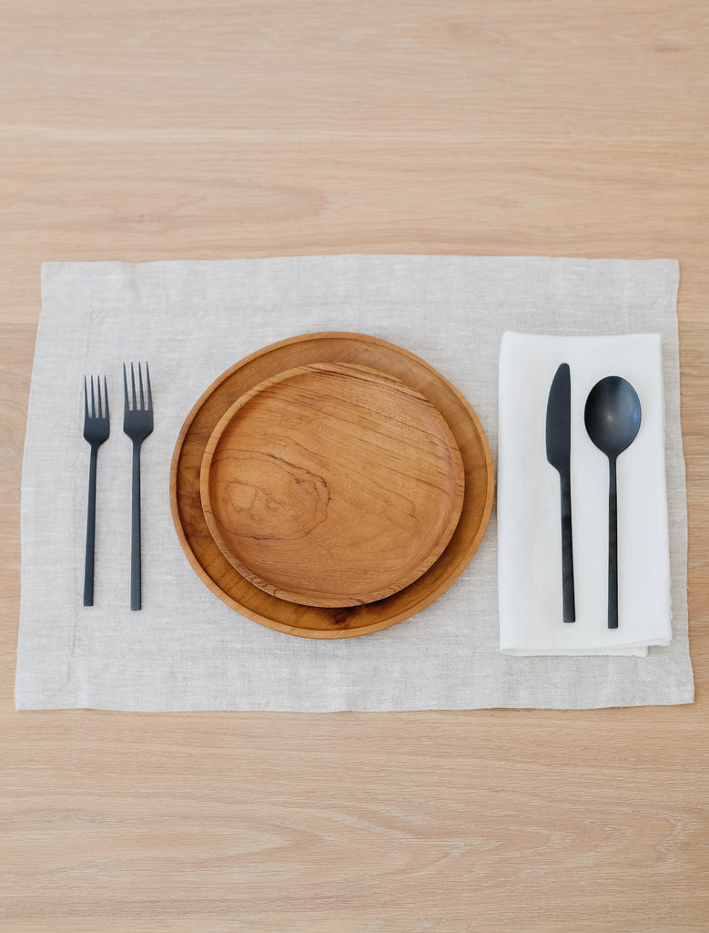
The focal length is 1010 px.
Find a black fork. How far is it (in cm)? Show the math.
Location: (138, 435)
Endpoints: (134, 608), (138, 364)
Size in the image = √((138 − 134)² + (608 − 364)²) = 244 px
True size ≈ 18.9 cm
Depth = focal length × true size / size in the image = 1010 × 18.9 / 244 = 78.2 cm
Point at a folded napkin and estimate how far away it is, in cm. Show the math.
Location: (587, 502)
Endpoints: (576, 337), (584, 653)
Size in the image = √((584 − 576)² + (653 − 337)²) = 316 px
True size ≈ 24.0 cm
Depth = focal length × true size / size in the image = 1010 × 24.0 / 316 = 76.7 cm
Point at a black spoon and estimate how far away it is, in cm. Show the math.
Location: (612, 441)
Endpoints: (612, 376), (612, 628)
Size in the image = 628 − 376 = 252 px
True size ≈ 19.2 cm
Depth = focal length × true size / size in the image = 1010 × 19.2 / 252 = 77.0 cm
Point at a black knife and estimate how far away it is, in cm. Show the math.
Location: (563, 469)
Endpoints: (562, 363), (569, 620)
Size in the image = √((569 − 562)² + (620 − 363)²) = 257 px
True size ≈ 19.5 cm
Depth = focal length × true size / size in the image = 1010 × 19.5 / 257 = 76.6 cm
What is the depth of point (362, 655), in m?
0.764
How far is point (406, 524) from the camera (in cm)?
74.8
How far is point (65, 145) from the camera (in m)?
0.847
